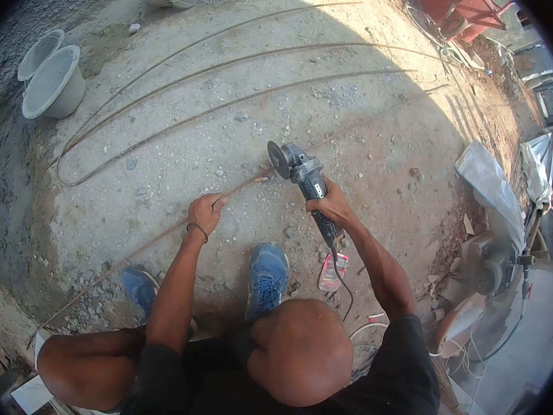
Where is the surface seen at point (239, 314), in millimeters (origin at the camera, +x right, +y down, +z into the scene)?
(-114, 334, 595)

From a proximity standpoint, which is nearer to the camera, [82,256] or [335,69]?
[82,256]

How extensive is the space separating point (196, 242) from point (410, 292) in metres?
0.450

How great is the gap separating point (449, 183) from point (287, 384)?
0.996m

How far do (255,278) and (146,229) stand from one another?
13.01 inches

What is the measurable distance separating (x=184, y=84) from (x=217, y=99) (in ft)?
0.378

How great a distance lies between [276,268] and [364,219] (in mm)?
339

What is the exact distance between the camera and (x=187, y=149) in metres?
0.525

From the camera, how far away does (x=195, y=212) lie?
45.0 cm

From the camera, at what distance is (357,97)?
24.60 inches

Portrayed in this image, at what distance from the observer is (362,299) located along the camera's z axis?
0.655 meters

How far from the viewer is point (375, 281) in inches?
15.24

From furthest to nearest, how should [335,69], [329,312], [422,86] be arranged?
[422,86], [335,69], [329,312]

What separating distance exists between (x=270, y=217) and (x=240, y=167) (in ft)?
0.512

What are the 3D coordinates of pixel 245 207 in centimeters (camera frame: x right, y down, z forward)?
(-8.1, 0.1, 56.1)

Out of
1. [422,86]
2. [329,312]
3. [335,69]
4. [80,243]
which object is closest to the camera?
[329,312]

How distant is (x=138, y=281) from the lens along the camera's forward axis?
0.469m

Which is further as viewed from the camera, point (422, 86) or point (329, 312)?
point (422, 86)

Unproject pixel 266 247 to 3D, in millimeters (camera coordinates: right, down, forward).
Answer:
(-22, 95, 494)

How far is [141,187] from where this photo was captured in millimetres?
487

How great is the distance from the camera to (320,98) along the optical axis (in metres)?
0.605

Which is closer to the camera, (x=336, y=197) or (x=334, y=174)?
(x=336, y=197)

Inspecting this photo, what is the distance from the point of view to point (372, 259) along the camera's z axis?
0.393 meters
